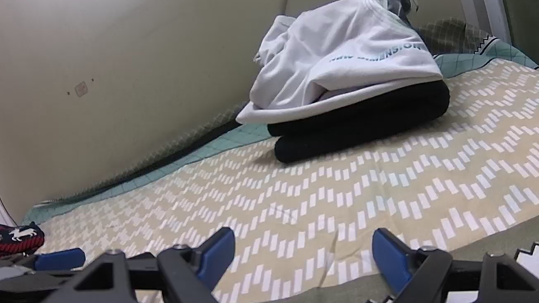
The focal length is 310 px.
To be in the horizontal centre of the wrist-camera image, the black garment at (395, 111) would need to be nudged to the left.
the on-screen vertical direction for getting the black garment at (395, 111) to the small white garment at (391, 56) is up
To sit at the horizontal centre of the frame, the small white garment at (391, 56) should move left.
